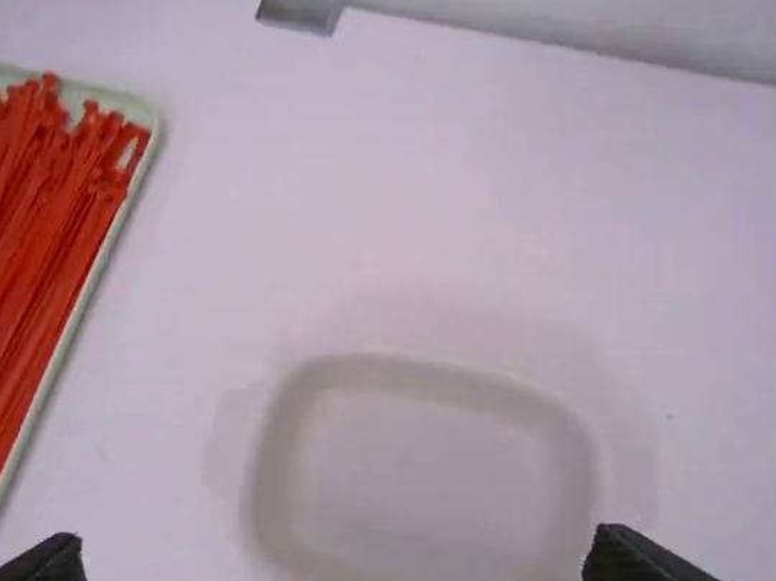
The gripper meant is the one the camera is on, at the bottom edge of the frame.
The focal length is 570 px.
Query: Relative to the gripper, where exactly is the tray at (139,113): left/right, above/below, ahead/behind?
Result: 15 centimeters to the left; 5 centimeters up; 38 centimeters forward
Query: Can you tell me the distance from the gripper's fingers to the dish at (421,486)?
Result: 25 centimeters
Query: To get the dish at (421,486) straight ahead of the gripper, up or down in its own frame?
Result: down
